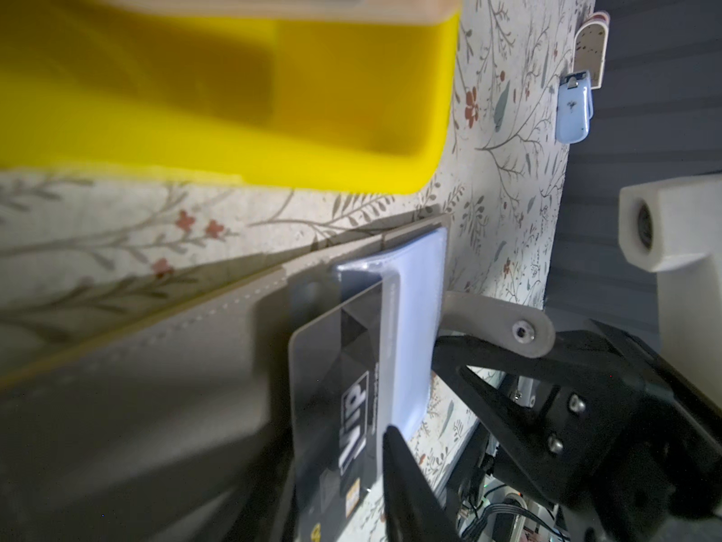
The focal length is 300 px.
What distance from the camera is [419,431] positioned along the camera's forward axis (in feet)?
0.628

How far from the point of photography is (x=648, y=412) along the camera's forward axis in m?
0.128

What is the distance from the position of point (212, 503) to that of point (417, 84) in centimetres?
10.3

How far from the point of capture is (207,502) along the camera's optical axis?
0.076m

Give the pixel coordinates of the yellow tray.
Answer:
[328,118]

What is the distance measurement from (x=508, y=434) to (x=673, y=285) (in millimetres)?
91

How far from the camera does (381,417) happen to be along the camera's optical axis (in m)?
0.117

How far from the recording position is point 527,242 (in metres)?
0.339

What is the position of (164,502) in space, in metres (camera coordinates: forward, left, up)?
(0.067, 0.046, -0.050)

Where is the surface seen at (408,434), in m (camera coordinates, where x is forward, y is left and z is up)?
(0.154, -0.023, -0.076)

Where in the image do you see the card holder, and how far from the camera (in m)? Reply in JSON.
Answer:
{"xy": [168, 375], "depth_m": 0.063}

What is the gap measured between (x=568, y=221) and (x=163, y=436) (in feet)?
1.933

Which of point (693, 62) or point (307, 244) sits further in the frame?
point (693, 62)

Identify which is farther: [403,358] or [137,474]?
[403,358]

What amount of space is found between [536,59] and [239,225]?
10.80 inches

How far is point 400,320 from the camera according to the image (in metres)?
0.120

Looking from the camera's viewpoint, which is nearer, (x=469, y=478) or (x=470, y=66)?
(x=470, y=66)

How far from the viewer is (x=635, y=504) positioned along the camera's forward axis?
0.125m

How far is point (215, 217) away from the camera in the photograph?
6.6cm
